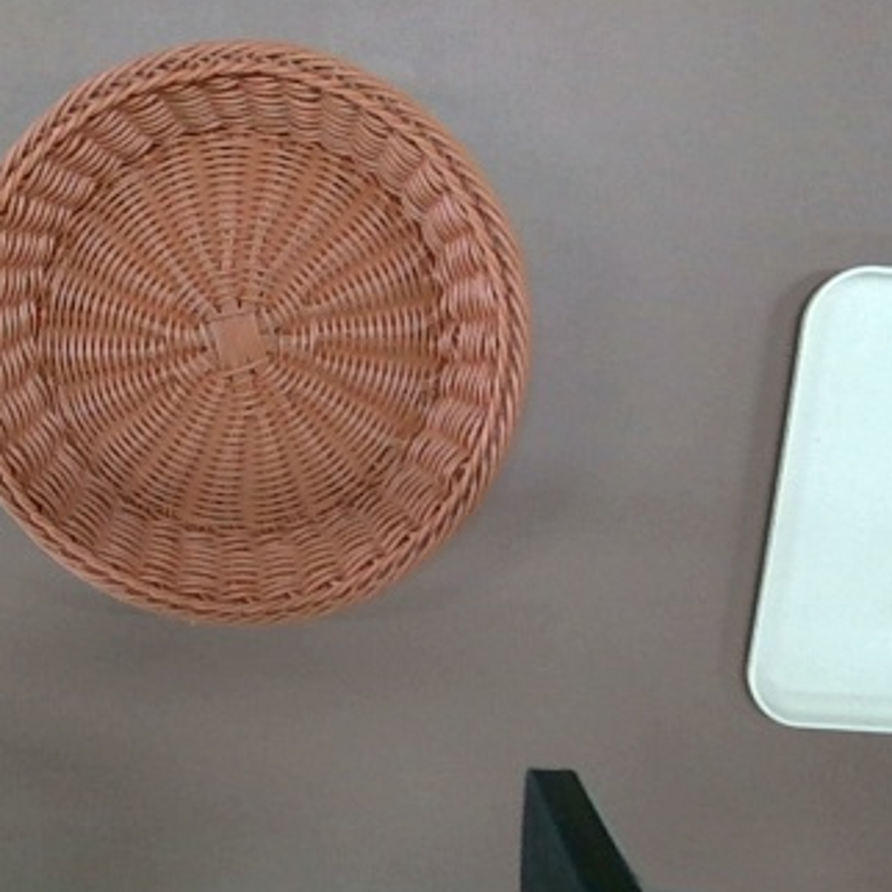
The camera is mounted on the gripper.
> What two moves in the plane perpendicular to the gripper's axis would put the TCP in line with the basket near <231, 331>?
0.8 inches left, 1.6 inches up
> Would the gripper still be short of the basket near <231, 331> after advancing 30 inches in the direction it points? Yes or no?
no
